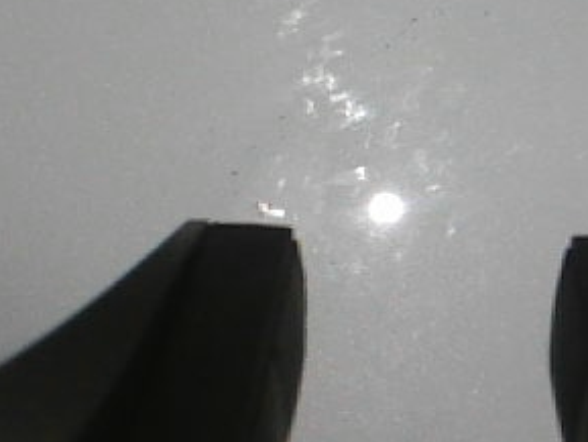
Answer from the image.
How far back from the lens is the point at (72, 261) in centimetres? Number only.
36.0
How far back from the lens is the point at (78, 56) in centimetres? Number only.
40.8
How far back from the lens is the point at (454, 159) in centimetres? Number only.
36.5
